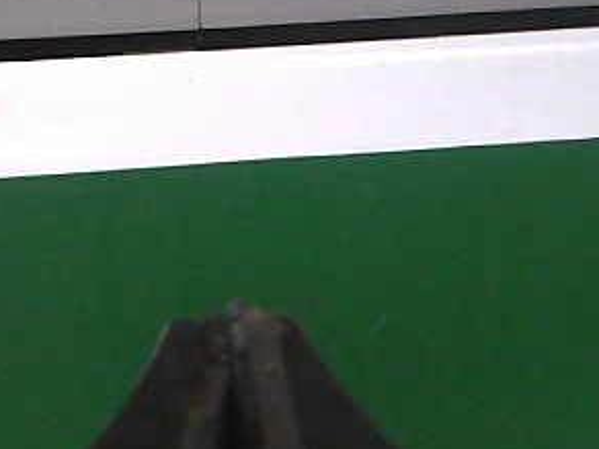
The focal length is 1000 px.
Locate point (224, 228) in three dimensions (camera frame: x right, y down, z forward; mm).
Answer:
(-29, 2, 394)

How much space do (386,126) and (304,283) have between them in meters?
0.18

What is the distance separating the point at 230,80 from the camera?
1.841 feet

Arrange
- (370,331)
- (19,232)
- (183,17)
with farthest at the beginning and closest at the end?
(183,17)
(19,232)
(370,331)

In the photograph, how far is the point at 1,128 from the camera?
1.732 ft

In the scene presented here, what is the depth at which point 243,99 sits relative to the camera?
0.55m

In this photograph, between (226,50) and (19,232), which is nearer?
(19,232)

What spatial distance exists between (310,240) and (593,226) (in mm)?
109

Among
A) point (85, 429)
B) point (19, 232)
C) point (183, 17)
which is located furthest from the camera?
point (183, 17)

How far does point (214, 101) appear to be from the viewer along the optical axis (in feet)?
1.80

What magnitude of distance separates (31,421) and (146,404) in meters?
0.26

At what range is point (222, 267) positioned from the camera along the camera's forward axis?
1.248 ft

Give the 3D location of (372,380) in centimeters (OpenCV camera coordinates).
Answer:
(2.4, 5.3, 34.9)

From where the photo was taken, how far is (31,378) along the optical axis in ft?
1.13

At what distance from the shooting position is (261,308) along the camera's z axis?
14.54 inches

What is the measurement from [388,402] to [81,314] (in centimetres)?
11.4

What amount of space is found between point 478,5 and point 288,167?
0.747 ft

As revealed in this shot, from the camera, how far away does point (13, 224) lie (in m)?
0.39

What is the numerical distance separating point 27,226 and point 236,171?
88 mm

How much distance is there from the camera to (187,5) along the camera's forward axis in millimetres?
563

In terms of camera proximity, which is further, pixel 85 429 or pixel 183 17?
pixel 183 17

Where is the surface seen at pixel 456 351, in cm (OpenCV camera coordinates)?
(5.4, 4.4, 35.7)
